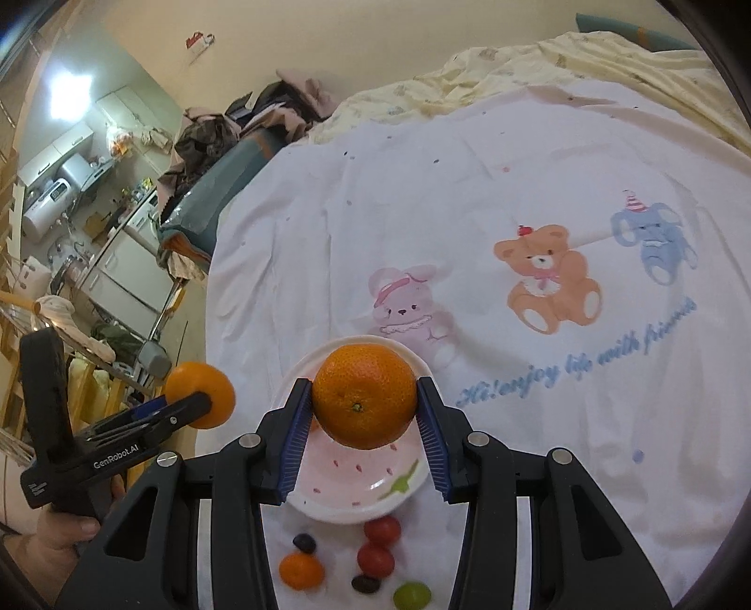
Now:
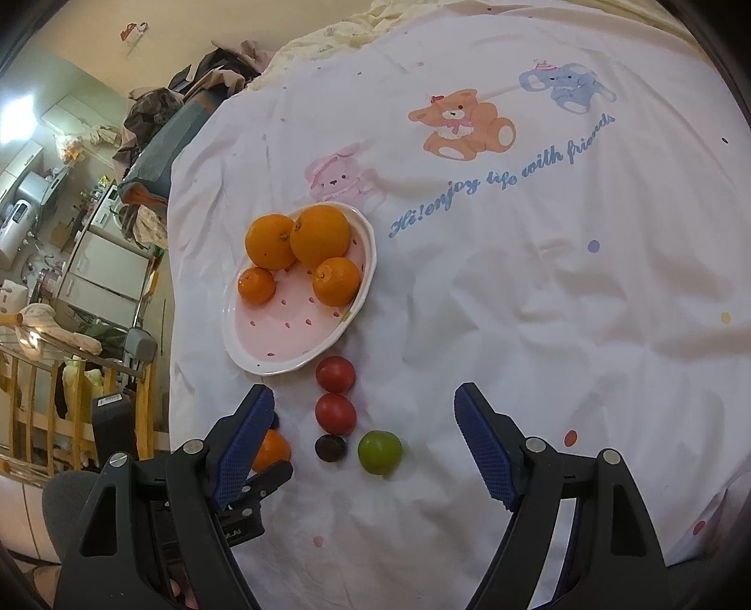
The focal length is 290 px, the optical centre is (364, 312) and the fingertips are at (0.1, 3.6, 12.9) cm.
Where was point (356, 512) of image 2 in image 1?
out of view
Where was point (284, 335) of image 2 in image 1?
[332, 473]
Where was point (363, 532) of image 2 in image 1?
out of view
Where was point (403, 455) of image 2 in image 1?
[430, 602]
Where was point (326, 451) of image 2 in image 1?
[360, 585]
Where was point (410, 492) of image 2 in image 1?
out of view
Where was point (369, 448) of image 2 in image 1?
[404, 596]
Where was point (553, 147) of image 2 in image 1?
[633, 332]
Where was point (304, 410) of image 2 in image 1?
[343, 545]
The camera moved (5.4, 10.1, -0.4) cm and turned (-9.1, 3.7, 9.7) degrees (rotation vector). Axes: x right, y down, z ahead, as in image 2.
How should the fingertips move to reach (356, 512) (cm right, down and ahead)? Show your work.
Same point in image 1: out of view, so can't triangulate
Depth by eye ~ 17.7 cm
Right of the camera ~ -0.6 cm
Down from the camera ~ 14.8 cm
From the fingertips = (right, down, depth) - fingertips = (-0.6, 14.8, 17.7) - (0.1, 3.6, 12.9) = (-0.7, 11.2, 4.8) cm
Between the fingers? no
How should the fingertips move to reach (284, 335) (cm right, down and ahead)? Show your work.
Same point in image 1: (332, 473)
Lens distortion: too large to triangulate
Depth by eye ~ 28.9 cm
Right of the camera ~ -8.2 cm
Down from the camera ~ 2.4 cm
From the fingertips = (right, down, depth) - fingertips = (-8.2, 2.4, 28.9) - (0.1, 3.6, 12.9) = (-8.3, -1.2, 16.0) cm
Between the fingers? no
